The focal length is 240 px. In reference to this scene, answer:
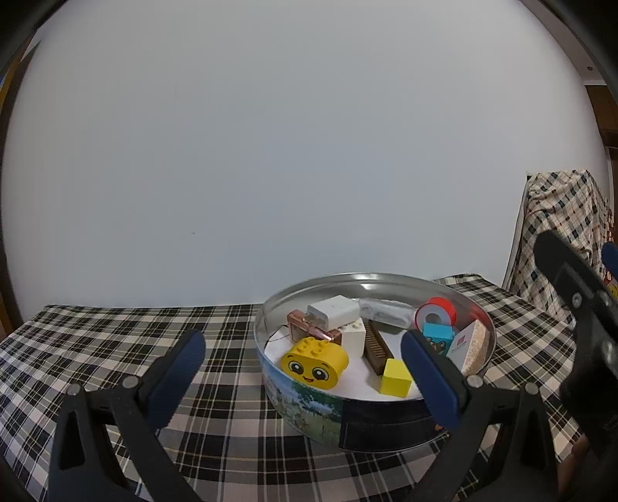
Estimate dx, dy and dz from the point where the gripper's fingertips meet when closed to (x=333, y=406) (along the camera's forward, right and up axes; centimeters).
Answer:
(0.3, 2.1, -5.8)

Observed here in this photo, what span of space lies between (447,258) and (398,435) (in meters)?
0.45

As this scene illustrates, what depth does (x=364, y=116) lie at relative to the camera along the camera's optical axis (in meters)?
0.35

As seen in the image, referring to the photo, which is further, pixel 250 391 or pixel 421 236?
pixel 421 236

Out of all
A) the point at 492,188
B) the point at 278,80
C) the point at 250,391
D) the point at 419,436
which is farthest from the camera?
the point at 492,188

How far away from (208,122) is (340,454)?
479mm

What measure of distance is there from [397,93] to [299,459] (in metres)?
0.56

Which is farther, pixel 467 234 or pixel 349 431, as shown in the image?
pixel 467 234

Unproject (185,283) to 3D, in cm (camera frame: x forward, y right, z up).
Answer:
(40.4, -21.7, -3.5)

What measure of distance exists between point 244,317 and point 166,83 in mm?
466

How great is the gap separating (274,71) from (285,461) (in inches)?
20.70

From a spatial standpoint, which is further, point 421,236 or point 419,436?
point 421,236

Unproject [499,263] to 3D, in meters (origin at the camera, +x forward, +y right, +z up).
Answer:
(0.500, 0.563, 0.002)

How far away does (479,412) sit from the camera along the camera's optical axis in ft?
0.15

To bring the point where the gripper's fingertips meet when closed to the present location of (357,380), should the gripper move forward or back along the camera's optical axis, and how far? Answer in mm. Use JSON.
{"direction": "forward", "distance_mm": 90}

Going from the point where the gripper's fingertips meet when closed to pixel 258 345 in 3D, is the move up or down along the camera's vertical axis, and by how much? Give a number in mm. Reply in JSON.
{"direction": "down", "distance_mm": 35}

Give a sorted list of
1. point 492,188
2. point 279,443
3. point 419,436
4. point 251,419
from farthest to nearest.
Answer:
point 492,188 → point 251,419 → point 279,443 → point 419,436

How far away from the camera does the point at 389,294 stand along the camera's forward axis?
0.36 metres

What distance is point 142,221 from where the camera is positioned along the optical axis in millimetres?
364

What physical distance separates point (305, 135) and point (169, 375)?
39.2cm

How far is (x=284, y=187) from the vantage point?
0.38 metres

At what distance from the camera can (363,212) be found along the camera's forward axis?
0.41 meters

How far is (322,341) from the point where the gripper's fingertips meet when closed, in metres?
0.10

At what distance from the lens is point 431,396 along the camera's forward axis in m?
0.07

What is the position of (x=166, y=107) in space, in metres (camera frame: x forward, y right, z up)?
(0.308, -0.249, 0.289)

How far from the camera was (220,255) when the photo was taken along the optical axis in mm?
400

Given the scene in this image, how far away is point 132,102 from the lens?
28.9 cm
